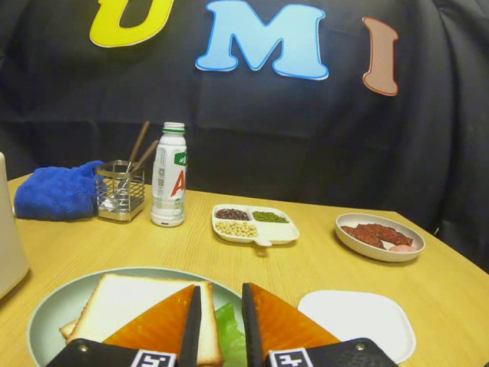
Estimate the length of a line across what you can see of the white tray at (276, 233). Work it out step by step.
Physical size: about 16.3 cm
Opposite edges: (212, 221), (298, 229)
Size in pixels = sqrt((298 - 212)^2 + (229 - 221)^2) = 86 px
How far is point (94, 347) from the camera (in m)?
0.063
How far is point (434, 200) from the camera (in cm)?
65.5
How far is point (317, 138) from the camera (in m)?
0.630
